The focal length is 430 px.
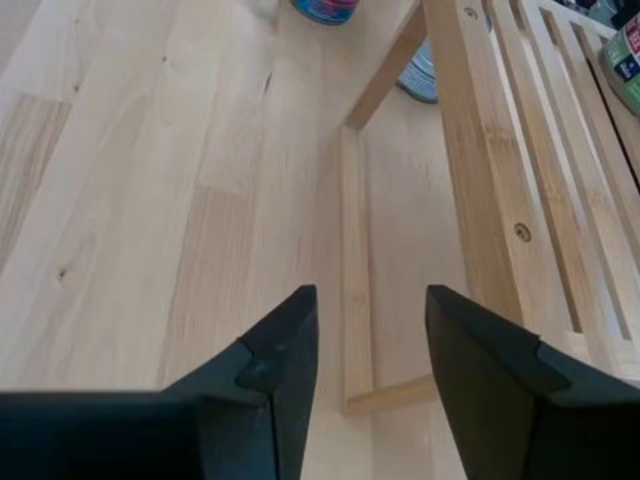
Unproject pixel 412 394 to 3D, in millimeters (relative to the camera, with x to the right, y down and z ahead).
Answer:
(48, 79, 223)

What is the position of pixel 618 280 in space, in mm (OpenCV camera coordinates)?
(130, 18, 186)

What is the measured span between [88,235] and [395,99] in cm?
31.6

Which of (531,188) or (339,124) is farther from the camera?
(339,124)

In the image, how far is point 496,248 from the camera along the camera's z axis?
17.7cm

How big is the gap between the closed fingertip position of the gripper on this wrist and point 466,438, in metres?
0.035

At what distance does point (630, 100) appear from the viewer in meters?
0.259

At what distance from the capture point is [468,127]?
212 millimetres

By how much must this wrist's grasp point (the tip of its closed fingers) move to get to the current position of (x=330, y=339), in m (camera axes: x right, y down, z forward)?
(-0.006, 0.051, 0.198)

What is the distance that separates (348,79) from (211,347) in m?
0.296

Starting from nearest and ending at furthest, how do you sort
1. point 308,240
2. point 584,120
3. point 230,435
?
point 230,435
point 584,120
point 308,240

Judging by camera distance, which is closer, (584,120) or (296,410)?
(296,410)

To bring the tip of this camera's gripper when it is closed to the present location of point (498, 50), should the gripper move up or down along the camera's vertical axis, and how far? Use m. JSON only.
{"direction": "up", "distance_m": 0.130}

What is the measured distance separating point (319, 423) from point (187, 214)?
0.168 metres

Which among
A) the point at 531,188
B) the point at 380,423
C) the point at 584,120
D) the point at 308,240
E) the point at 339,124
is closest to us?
the point at 531,188

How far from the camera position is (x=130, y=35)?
0.362 meters

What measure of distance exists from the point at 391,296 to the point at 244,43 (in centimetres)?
26.8

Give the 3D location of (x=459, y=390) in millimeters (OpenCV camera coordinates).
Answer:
(28, 30, 87)

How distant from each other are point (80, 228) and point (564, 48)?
32.7cm

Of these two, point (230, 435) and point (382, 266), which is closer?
point (230, 435)

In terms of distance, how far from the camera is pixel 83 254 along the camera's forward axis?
0.273m

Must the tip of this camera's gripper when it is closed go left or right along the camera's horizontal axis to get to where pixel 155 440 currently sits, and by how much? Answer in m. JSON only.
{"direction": "left", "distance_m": 0.027}

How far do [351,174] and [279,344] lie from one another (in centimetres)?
31.4

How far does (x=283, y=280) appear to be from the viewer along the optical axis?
1.029 ft

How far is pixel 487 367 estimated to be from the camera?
0.073 metres

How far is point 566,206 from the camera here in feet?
0.637

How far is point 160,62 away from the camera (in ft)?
1.187
